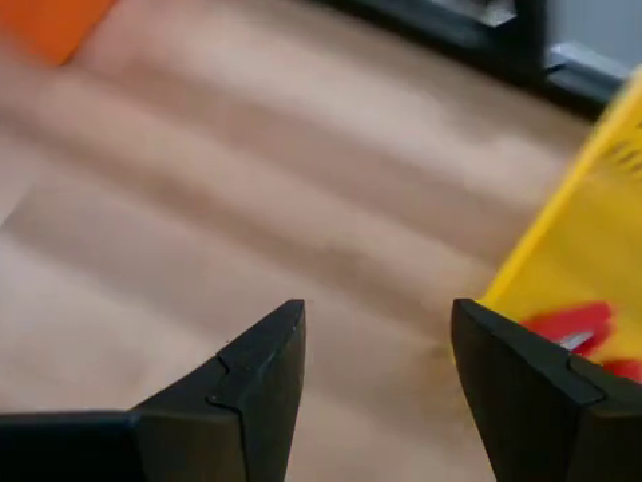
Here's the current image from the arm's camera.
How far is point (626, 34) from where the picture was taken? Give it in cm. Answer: 22.7cm
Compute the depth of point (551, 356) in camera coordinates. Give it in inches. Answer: 2.8in
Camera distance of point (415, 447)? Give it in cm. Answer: 18.4cm
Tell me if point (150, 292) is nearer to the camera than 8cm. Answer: No
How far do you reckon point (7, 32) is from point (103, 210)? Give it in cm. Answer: 10.4cm
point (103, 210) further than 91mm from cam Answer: Yes
